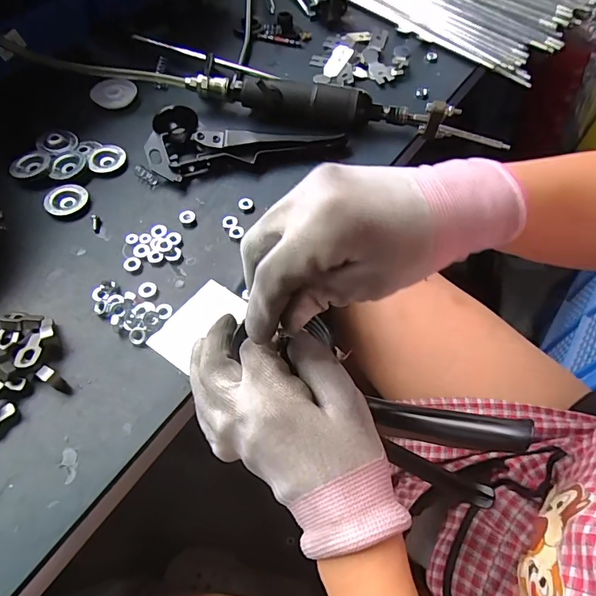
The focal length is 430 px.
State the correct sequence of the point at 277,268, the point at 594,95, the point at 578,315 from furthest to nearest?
the point at 594,95
the point at 578,315
the point at 277,268

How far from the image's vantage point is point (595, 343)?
0.583 metres

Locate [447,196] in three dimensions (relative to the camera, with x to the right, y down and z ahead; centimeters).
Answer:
(7.2, -4.9, 20.6)

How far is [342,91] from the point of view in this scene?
449 mm

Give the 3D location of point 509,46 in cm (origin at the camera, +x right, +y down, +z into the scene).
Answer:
(26.5, -31.5, 53.7)

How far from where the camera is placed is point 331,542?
0.700ft

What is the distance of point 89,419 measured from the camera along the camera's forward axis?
301mm

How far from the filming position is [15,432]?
0.294 meters

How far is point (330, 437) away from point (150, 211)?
0.284m

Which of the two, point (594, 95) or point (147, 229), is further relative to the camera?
point (594, 95)

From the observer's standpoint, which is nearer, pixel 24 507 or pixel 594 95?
pixel 24 507

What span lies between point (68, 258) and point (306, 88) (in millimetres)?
292

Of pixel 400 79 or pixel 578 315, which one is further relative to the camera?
pixel 578 315

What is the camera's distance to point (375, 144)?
0.466m

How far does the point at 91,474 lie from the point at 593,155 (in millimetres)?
396

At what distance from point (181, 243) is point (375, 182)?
22.9 centimetres

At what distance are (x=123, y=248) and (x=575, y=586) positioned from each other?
381 mm

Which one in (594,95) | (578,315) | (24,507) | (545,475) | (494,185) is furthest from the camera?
(594,95)

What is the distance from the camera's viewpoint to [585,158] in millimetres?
288

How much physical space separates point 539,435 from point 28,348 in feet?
1.382

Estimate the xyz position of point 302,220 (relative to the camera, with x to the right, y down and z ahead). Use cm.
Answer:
(0.2, -3.5, 19.3)

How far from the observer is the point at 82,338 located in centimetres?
33.3

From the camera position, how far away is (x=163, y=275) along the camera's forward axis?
1.198 ft
